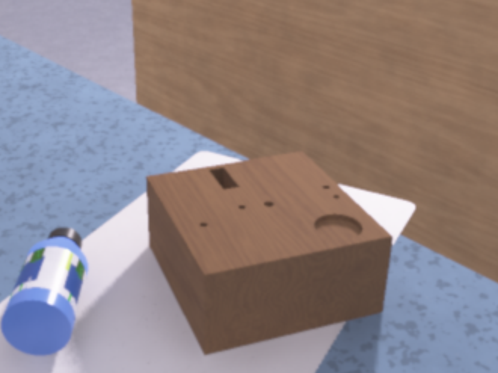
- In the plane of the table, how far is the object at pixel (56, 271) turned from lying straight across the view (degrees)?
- 88 degrees
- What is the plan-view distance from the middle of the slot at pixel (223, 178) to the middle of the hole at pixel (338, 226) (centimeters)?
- 11.7 cm
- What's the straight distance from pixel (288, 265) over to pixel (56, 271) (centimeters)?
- 17.3 cm
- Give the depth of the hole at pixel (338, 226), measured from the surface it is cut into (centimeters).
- 0.5 cm
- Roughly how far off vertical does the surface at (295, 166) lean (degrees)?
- 90 degrees
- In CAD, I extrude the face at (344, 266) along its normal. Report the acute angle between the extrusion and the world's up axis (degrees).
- 90 degrees
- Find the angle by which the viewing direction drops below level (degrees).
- 29 degrees
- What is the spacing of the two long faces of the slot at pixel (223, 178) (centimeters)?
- 1.4 cm
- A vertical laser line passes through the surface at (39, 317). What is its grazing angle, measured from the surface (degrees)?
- 0 degrees
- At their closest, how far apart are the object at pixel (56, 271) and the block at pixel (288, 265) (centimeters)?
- 6.2 cm
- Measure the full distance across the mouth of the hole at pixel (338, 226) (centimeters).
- 3.7 cm
